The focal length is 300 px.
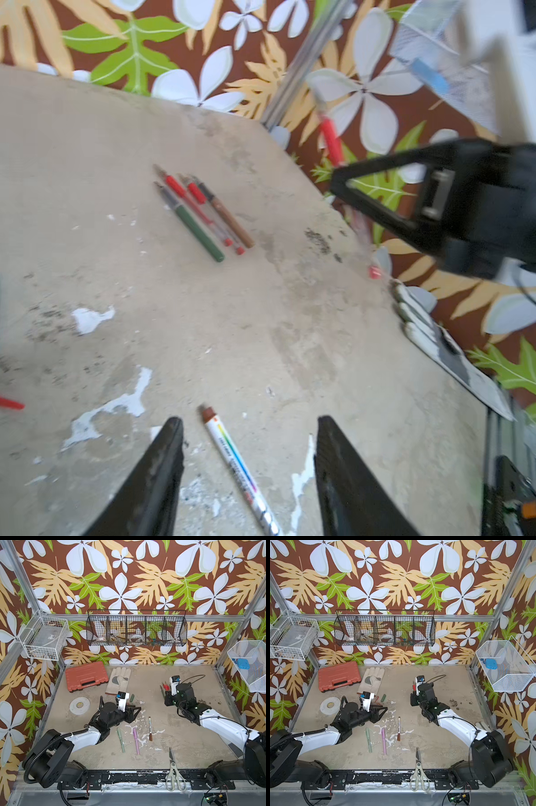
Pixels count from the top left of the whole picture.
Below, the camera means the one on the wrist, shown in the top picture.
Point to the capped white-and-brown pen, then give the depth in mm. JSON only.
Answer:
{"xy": [237, 468], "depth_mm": 220}

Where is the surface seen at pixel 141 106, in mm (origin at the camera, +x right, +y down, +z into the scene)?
(-196, -235, 453)

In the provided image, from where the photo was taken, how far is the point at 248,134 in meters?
0.64

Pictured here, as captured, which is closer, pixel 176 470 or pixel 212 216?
pixel 176 470

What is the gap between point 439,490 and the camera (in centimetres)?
34.7

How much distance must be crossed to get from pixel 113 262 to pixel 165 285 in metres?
0.05

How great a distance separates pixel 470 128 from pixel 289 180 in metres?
0.33

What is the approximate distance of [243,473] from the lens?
0.22 metres

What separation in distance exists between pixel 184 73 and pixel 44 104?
0.918 ft

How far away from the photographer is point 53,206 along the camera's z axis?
10.31 inches

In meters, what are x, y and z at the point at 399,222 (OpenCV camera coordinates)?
(0.084, -0.028, 0.199)

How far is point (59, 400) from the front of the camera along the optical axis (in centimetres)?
18.5

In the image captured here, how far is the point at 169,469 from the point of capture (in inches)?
2.99

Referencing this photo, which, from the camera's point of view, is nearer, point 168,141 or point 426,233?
point 426,233

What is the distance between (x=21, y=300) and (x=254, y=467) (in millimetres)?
210

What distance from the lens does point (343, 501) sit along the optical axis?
0.239 ft

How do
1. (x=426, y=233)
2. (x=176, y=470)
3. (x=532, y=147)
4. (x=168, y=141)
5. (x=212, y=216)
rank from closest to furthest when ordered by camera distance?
(x=176, y=470) < (x=532, y=147) < (x=426, y=233) < (x=212, y=216) < (x=168, y=141)

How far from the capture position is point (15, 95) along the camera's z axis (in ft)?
1.03
